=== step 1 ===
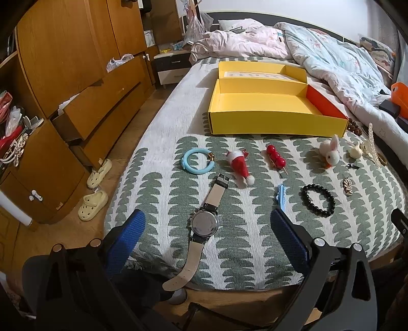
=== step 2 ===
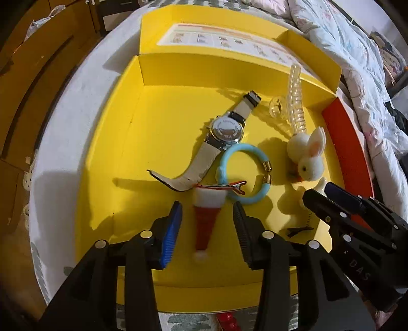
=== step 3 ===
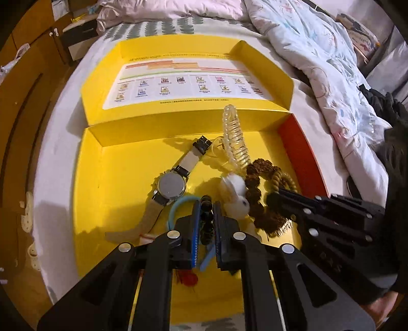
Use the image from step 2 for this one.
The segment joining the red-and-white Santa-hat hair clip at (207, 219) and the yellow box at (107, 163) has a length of 10.2 cm.
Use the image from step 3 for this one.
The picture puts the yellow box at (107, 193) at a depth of 19.1 cm.
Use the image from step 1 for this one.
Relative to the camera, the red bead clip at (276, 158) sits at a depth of 26.8 cm.
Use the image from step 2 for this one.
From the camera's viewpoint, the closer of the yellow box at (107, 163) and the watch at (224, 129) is the yellow box.
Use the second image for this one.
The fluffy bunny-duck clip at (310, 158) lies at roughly 13.1 cm from the camera.
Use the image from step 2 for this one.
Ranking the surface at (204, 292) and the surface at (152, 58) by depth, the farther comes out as the surface at (152, 58).
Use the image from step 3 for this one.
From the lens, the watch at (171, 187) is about 19.5 cm away.
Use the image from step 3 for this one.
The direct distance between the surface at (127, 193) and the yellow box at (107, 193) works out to 3.3 cm.
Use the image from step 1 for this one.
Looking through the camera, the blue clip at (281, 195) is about 22.3 cm away.
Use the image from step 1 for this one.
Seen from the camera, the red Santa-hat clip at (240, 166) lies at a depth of 25.3 cm.
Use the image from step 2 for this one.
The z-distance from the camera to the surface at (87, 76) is 19.2 cm.
